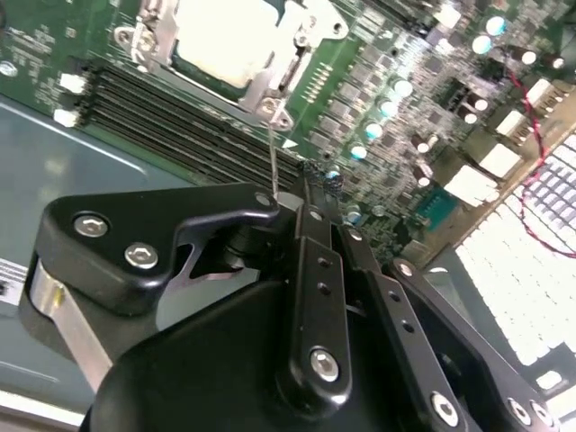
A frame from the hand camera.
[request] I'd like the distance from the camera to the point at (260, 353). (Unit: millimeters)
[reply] About 67 millimeters from the camera.
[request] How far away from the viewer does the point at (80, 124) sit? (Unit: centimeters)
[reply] It's about 19.4 centimeters away.
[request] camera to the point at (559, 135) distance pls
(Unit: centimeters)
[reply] Approximately 16.9 centimeters.
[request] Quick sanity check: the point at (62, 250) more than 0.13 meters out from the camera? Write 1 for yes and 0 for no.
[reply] 0
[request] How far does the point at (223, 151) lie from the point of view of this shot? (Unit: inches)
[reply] Maybe 8.4 inches.
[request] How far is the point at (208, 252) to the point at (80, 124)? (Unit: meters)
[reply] About 0.139 meters.
